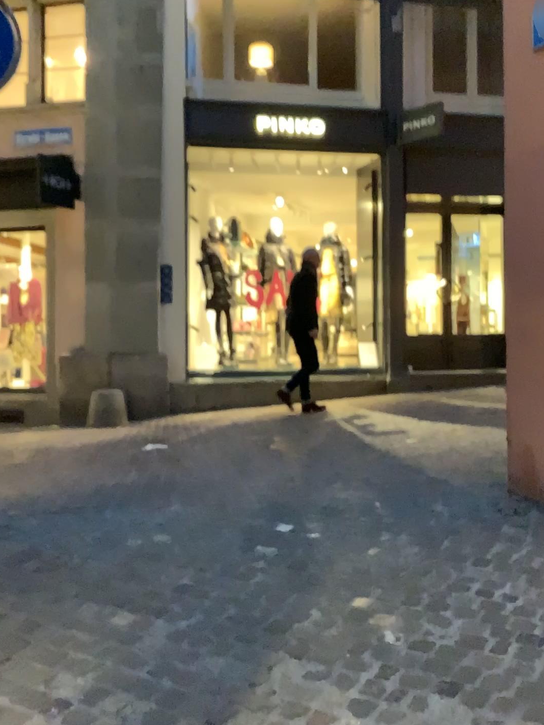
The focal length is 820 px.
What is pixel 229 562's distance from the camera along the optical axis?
3.64m

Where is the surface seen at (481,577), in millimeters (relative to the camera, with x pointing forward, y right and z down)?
(3342, 842, 861)

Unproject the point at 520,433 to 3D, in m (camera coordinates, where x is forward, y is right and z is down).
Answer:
(4.43, 1.34, 0.38)

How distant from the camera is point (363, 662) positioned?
2704mm

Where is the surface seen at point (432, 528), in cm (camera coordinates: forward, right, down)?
(406, 78, 81)

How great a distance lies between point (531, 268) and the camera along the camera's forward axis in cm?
427

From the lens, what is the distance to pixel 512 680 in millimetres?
2534

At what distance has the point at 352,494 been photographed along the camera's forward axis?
4746mm

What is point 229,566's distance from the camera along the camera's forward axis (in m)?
3.59

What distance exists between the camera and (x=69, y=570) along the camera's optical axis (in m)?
3.61

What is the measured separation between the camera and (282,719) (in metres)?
2.40

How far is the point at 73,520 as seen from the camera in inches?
169
